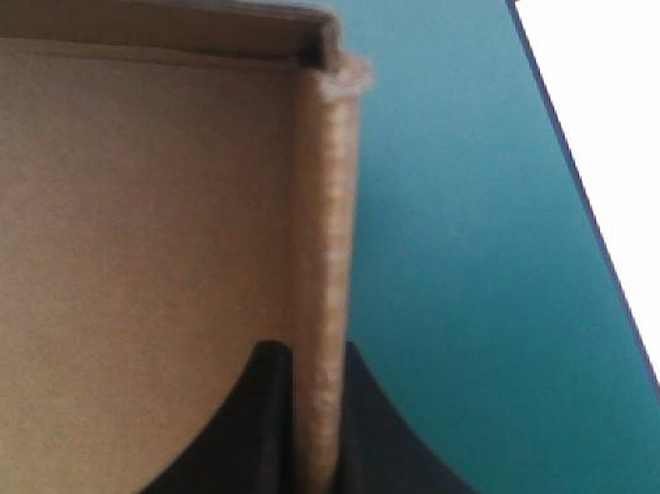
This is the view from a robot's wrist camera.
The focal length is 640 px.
The real-world distance between the point at x=346, y=360 and the point at x=118, y=133 is approximately 8.8 cm.
The real-world distance between the point at x=277, y=355 and the point at x=121, y=146 is approximately 7.8 cm.
The real-world distance between the point at x=308, y=406 and the point at x=375, y=361 is approximately 10.1 cm.
